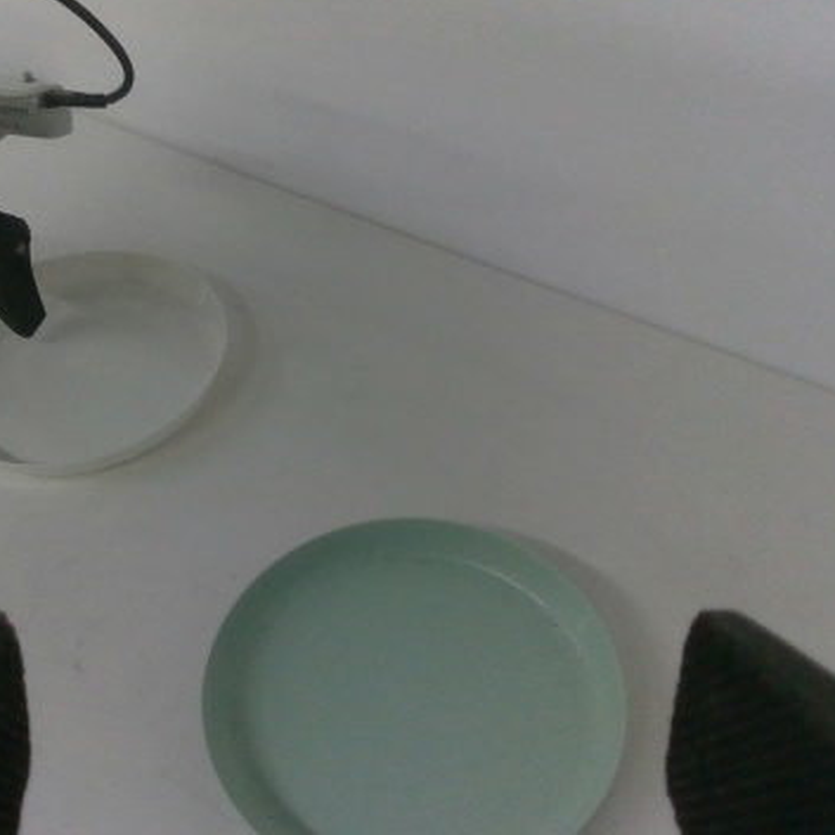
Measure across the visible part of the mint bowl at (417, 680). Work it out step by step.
True size ≈ 18.8 cm
Edge pixels: (206, 676), (623, 676)
Size in pixels = 623 - 206 = 417 px
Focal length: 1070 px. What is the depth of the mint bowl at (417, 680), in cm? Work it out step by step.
Depth = focal length · true size / size in pixels = 1070 · 18.8 / 417 = 48.2 cm
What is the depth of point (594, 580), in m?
0.528
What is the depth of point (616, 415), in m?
0.597
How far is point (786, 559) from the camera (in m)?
0.527
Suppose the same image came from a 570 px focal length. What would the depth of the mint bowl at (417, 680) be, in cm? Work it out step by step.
Depth = focal length · true size / size in pixels = 570 · 18.8 / 417 = 25.7 cm
